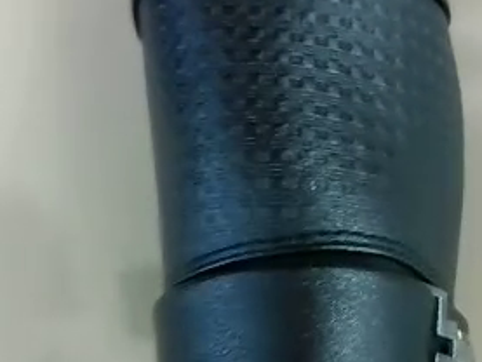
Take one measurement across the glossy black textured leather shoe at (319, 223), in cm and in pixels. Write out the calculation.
Physical size ≈ 7.1 cm
Edges: (161, 234), (460, 214)
Size in pixels = √((460 − 161)² + (234 − 214)²) = 300 px
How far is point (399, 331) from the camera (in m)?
0.121
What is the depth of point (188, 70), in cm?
13.8
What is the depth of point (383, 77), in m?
0.133
